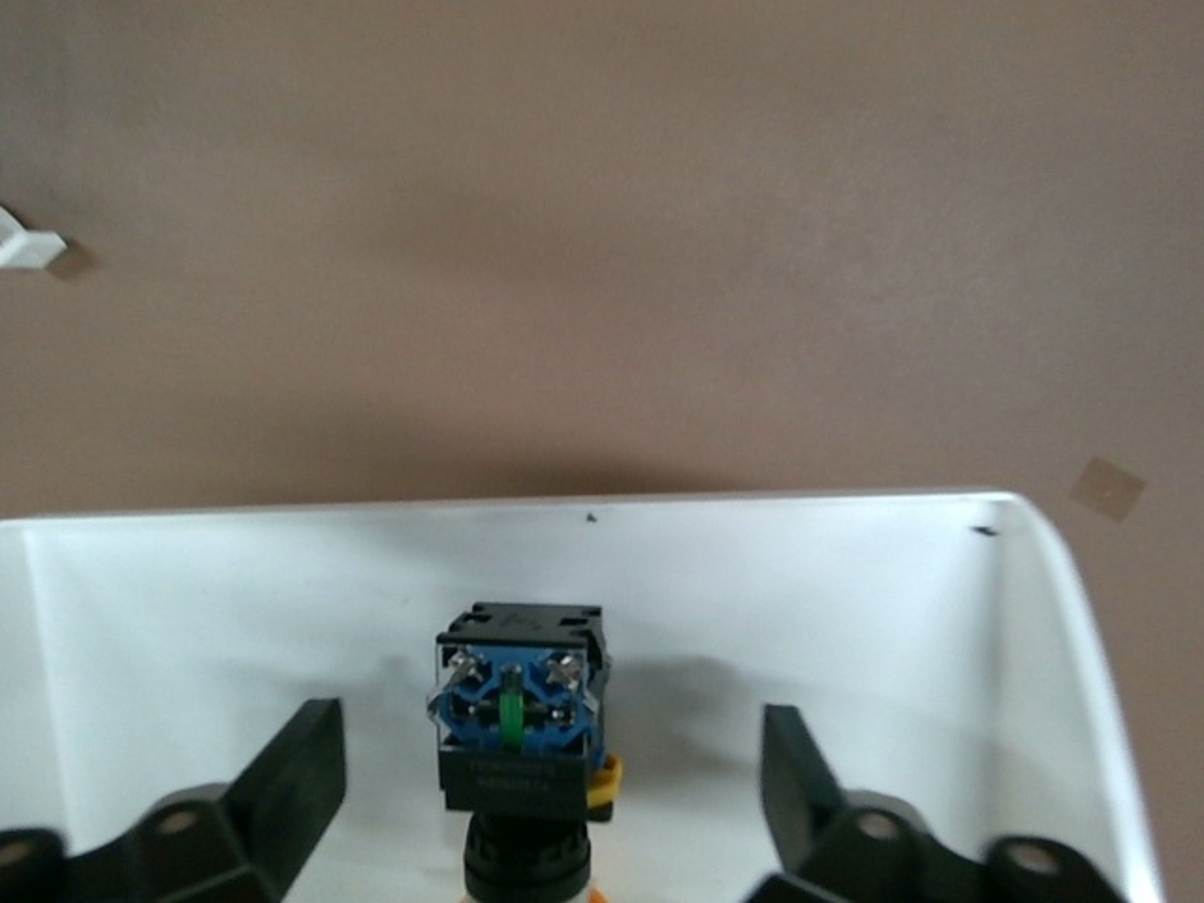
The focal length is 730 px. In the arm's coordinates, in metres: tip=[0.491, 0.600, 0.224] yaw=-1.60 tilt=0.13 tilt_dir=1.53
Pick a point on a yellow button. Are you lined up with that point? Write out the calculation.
Yellow button: at (518, 723)
Spot straight below the gripper: (558, 719)
Gap right in the picture ≈ -0.006 m
Gap up in the picture ≈ 0.004 m
Picture right, in the arm's axes = (cos(yaw), sin(yaw)) = (cos(-1.60), sin(-1.60)) = (-0.029, -1.000)
Picture up, in the arm's axes = (-sin(yaw), cos(yaw)) = (1.000, -0.029)
Move = gap right × picture right + gap up × picture up = -0.006 × (-0.029, -1.000) + 0.004 × (1.000, -0.029) = (0.004, 0.006) m
Target = tip + move = (0.491, 0.600) + (0.004, 0.006) = (0.495, 0.606) m
Distance to move = √(0.004² + 0.006²) = 0.007 m
Lined up (within 0.02 m)? 0.007 < 0.02, so yes
